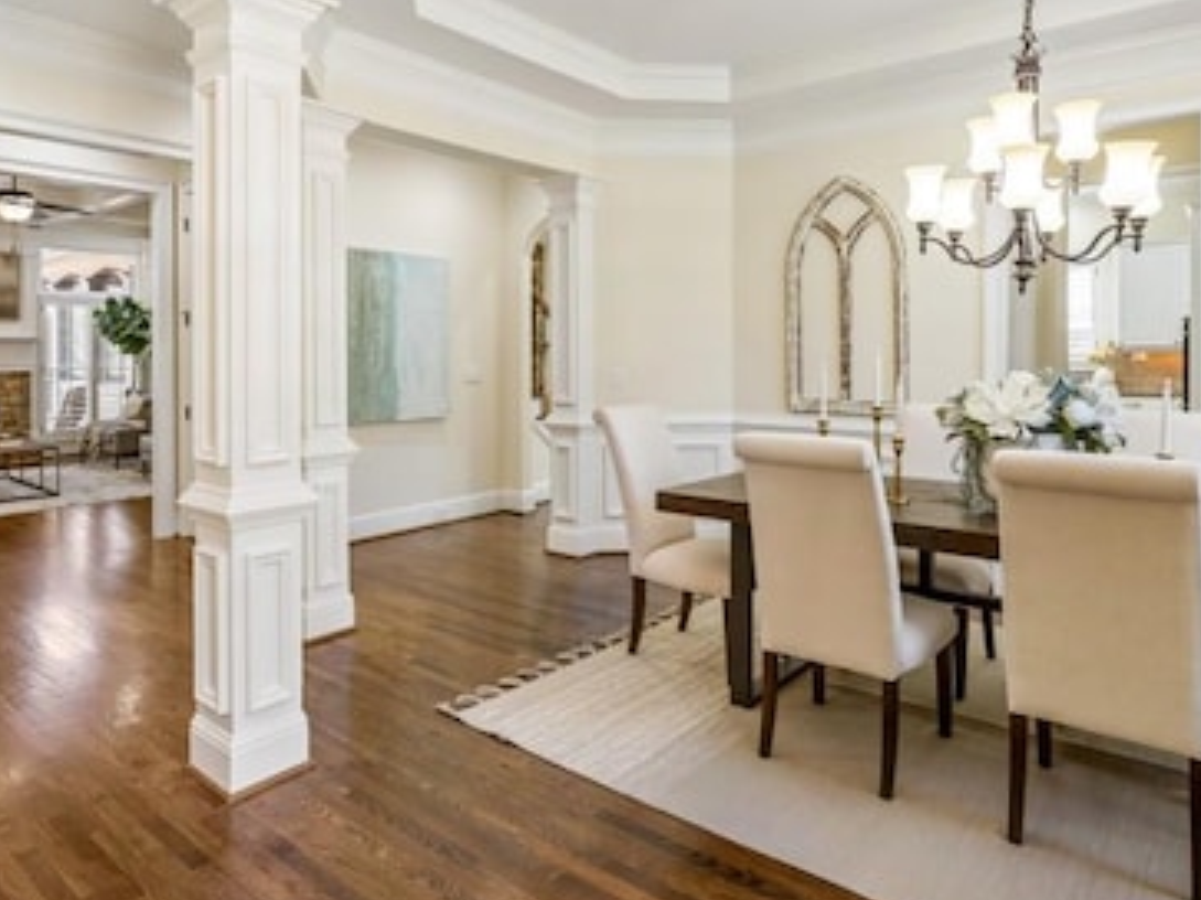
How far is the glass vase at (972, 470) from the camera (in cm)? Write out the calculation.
Endpoints: (974, 435), (974, 514)
Real span: about 26.7 cm
Apparent span = 514 - 435 = 79 px
Focal length: about 830 px
Depth = focal length * real span / apparent span = 830 * 26.7 / 79 = 280.5 cm
